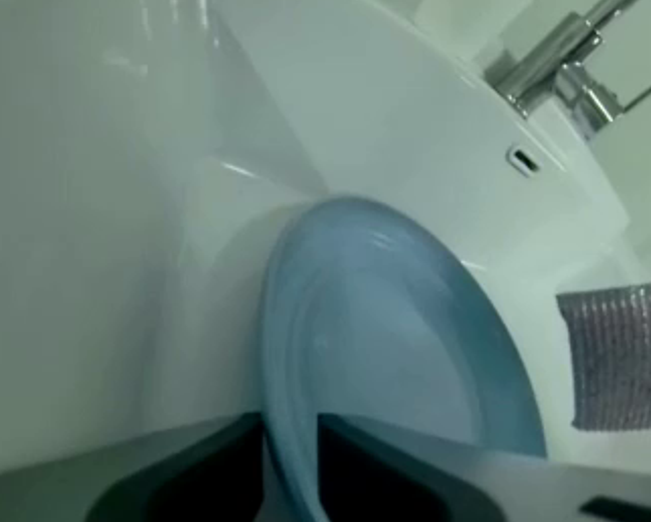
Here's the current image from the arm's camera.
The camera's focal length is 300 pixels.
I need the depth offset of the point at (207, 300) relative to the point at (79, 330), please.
About 4.4 centimetres.
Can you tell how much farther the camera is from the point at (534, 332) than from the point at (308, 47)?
by 17.6 centimetres
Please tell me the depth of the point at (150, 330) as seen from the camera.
The depth is 11.8 centimetres.
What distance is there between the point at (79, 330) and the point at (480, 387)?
They're about 24.6 centimetres apart.
